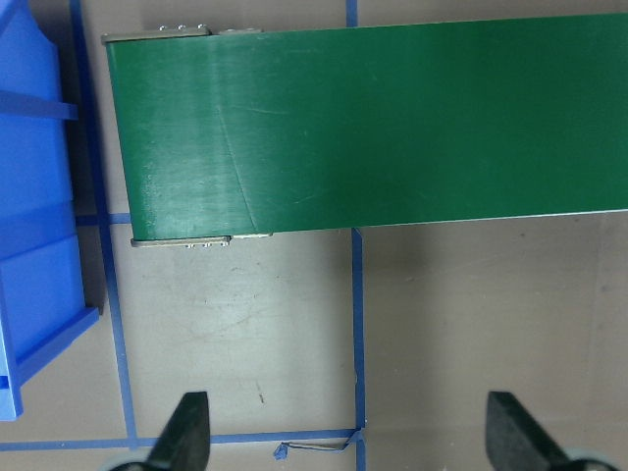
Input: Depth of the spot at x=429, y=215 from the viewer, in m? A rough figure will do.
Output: Roughly 0.36m from the viewpoint.
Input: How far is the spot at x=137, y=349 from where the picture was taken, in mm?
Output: 459mm, roughly.
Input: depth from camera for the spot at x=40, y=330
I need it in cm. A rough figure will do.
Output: It's roughly 36cm from the lens.
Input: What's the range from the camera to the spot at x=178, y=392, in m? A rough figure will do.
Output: Its depth is about 0.47m.
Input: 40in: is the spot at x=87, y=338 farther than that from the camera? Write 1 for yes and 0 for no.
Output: 0
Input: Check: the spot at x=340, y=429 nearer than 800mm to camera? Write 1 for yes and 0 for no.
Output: 1
